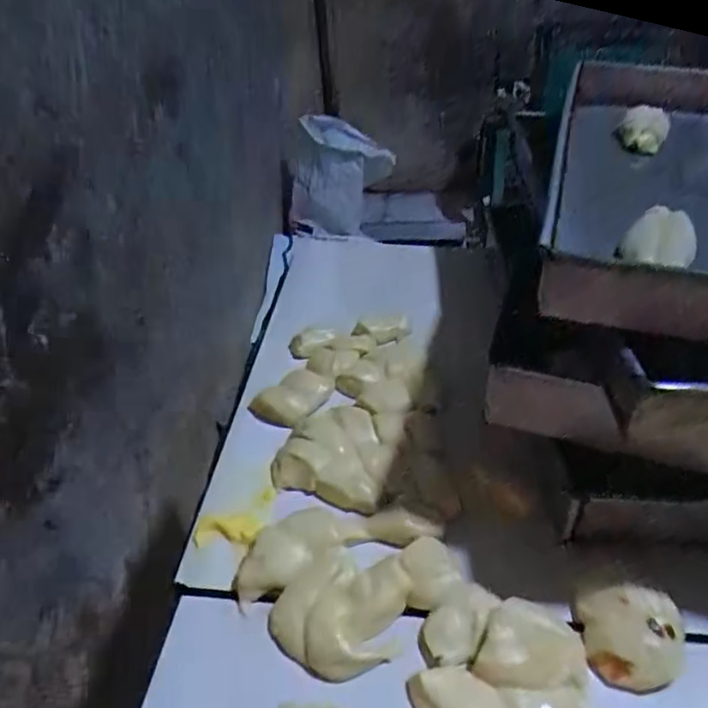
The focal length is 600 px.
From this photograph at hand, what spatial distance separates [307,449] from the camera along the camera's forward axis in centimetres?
46.9

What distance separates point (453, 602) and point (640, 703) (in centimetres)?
11.7

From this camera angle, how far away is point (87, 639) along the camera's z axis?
0.899 m

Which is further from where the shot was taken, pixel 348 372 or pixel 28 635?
pixel 28 635

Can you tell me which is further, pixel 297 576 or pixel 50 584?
pixel 50 584

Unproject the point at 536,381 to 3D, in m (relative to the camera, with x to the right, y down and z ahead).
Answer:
(0.116, 0.018, 0.379)

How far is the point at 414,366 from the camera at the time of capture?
1.823 feet

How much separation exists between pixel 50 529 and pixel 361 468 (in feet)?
1.935

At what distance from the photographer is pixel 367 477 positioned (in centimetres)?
45.4

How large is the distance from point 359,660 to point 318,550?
0.078 m

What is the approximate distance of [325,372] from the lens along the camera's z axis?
0.554 metres

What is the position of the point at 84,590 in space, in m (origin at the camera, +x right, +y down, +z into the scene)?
(-0.406, 0.356, 0.900)

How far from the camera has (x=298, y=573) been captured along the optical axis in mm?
395

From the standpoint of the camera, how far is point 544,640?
1.170 ft

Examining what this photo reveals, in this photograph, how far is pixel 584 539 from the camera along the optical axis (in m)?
0.394

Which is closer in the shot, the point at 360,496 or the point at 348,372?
the point at 360,496

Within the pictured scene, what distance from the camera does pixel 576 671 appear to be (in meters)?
0.348

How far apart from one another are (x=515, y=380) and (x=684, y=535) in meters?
0.149

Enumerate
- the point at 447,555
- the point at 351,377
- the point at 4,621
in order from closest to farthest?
the point at 447,555, the point at 351,377, the point at 4,621

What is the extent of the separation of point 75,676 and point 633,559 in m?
0.814

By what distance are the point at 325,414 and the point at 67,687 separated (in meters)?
0.652

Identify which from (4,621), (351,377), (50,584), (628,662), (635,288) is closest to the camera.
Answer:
(635,288)

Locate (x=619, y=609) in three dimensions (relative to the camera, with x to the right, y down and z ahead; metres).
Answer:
(0.162, 0.156, 0.366)
